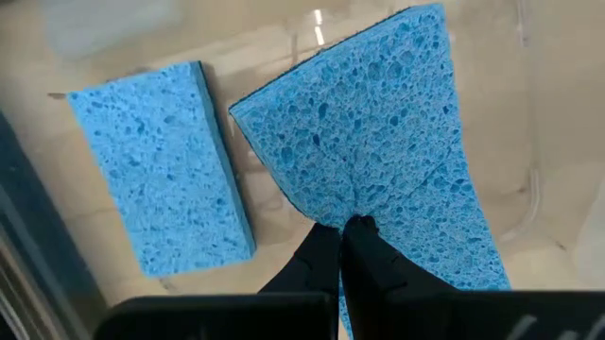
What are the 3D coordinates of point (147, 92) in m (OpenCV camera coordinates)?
(-0.068, -0.035, 0.132)

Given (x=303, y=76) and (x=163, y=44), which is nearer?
(x=303, y=76)

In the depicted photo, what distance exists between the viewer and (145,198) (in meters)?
0.148

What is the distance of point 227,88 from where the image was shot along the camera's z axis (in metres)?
0.158

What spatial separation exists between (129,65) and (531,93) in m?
0.206

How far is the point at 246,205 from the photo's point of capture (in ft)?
0.578

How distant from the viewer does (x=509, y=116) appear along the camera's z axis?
156mm

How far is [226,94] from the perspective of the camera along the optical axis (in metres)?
0.159

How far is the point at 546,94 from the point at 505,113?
2.1 centimetres

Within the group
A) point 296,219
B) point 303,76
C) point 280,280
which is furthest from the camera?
point 296,219

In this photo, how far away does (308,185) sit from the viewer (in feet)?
0.301

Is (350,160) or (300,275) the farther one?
(350,160)

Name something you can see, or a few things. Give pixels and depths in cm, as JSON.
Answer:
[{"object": "flat bright-blue rectangular sponge", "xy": [397, 150], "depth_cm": 9.7}]

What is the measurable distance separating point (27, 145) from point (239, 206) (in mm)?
127

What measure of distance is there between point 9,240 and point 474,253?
0.773ft

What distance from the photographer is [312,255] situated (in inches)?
2.95

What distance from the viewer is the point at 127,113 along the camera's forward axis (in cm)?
13.5

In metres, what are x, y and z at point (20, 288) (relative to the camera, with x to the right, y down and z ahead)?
(-0.163, 0.066, 0.174)
